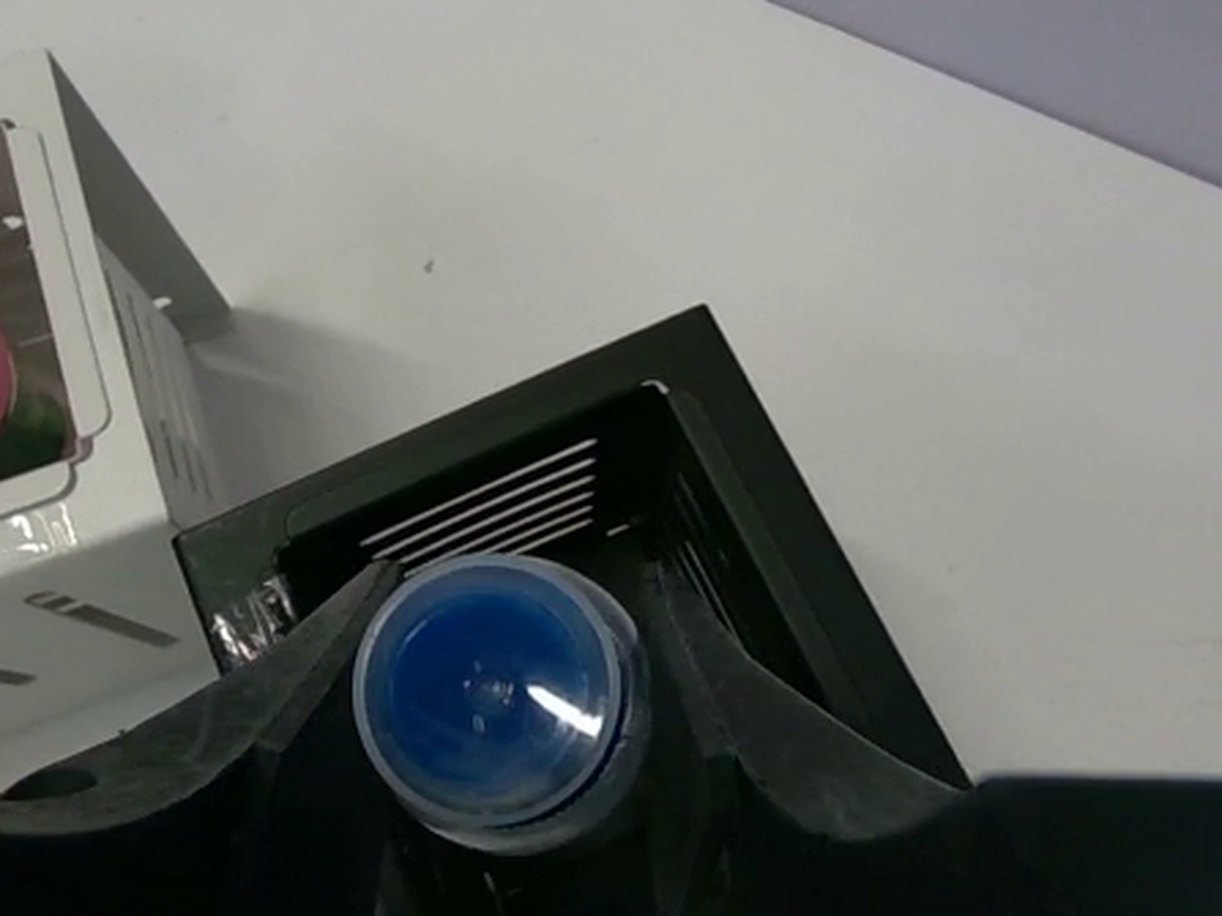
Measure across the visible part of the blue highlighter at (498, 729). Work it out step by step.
Real size ~ 3.1 cm
Edge pixels: (498, 556), (498, 854)
Size in pixels = 854 - 556 = 298 px
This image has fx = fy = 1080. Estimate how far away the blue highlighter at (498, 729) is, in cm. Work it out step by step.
Depth = focal length * real size / size in pixels = 1080 * 3.1 / 298 = 11.2 cm
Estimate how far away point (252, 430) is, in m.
0.330
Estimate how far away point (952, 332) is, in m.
0.340
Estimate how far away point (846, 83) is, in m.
0.369
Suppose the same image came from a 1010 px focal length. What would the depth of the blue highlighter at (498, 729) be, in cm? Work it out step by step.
Depth = focal length * real size / size in pixels = 1010 * 3.1 / 298 = 10.5 cm
